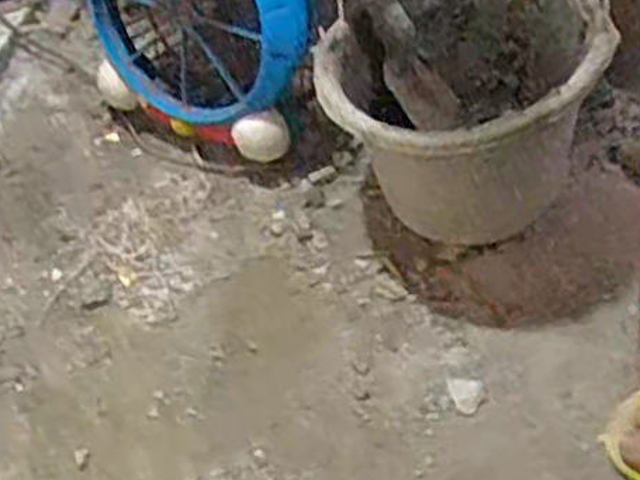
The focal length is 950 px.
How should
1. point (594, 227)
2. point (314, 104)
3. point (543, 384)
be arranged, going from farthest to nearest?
point (314, 104), point (594, 227), point (543, 384)

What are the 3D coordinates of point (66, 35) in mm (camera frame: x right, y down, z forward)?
(-269, -217, 1020)

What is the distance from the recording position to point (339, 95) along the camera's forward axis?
2.337 feet

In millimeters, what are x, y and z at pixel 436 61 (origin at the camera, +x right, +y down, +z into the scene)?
(104, -158, 851)

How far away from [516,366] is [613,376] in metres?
0.076

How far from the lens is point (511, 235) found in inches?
32.64

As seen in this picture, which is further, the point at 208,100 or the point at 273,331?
the point at 208,100

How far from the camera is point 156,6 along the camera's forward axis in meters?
0.915

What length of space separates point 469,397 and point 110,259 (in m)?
0.341

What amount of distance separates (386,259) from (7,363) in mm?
334

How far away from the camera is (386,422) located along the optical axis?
2.408ft

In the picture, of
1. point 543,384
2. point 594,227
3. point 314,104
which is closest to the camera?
point 543,384

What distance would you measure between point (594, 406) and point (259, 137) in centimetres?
37.8

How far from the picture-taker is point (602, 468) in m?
0.702

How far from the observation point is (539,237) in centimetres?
82.8

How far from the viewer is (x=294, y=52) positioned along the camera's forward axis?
2.809 ft

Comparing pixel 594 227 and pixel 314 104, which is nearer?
pixel 594 227

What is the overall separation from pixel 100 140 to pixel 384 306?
0.340 meters

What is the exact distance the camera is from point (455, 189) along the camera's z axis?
0.831 meters

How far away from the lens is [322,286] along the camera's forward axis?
82.2 centimetres

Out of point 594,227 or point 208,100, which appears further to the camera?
point 208,100

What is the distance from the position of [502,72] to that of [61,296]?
1.474ft

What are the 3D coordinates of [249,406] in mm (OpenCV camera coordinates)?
(-56, 133, 757)
